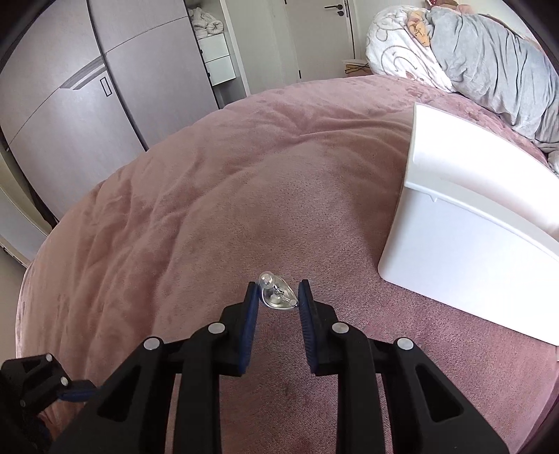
From the viewpoint of this shot, is the spot at pixel (443, 351) under 0.05 metres away?
No.
From the viewpoint of this shot, is the spot at pixel (264, 60) under 2.8 metres away?
Yes.
From the viewpoint of this shot, is the spot at pixel (341, 79) under 0.9 metres away?
Yes.
From the viewpoint of this shot, is the spot at pixel (320, 193) under 0.26 metres away?
Yes.
